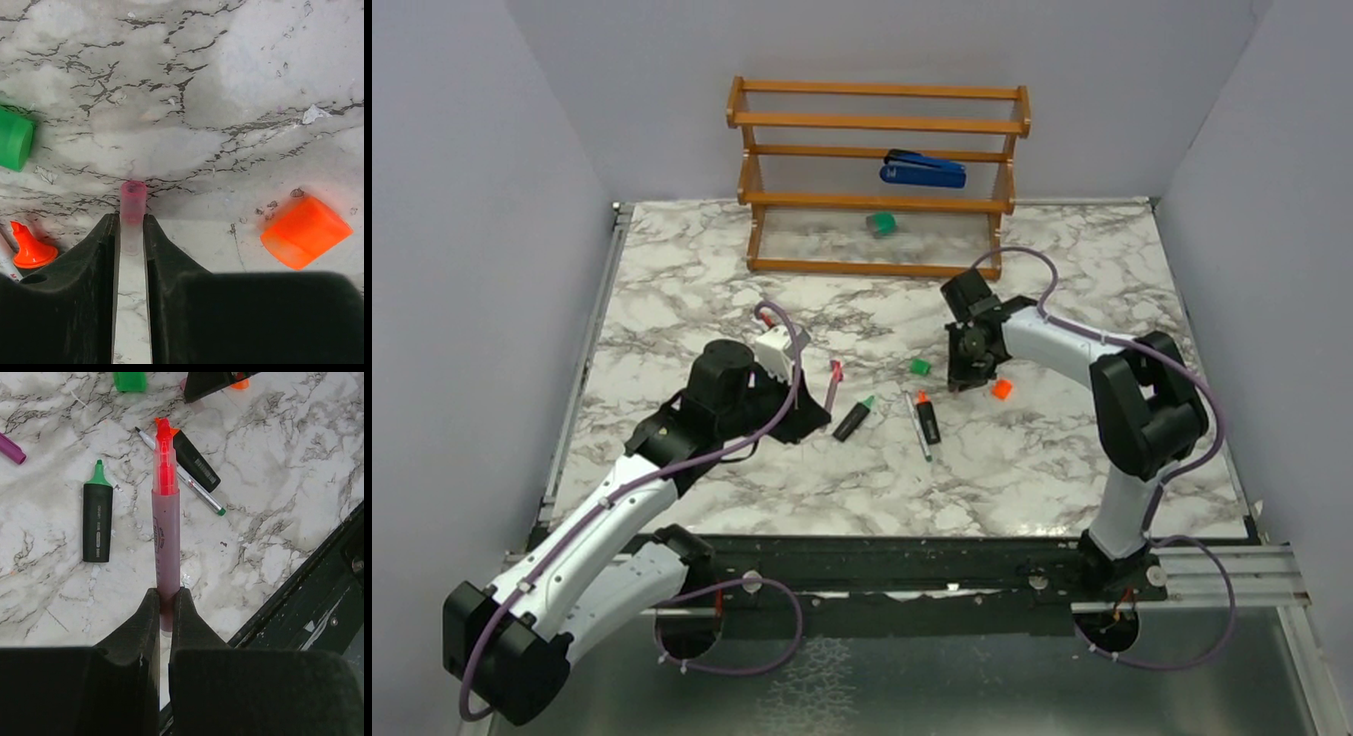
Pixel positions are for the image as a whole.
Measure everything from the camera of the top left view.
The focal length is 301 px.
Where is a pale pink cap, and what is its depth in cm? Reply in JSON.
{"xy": [132, 193], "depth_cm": 14.5}
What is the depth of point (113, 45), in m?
0.115
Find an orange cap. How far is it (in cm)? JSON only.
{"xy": [304, 231], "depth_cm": 13.6}
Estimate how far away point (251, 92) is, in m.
0.118
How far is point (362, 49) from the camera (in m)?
0.105
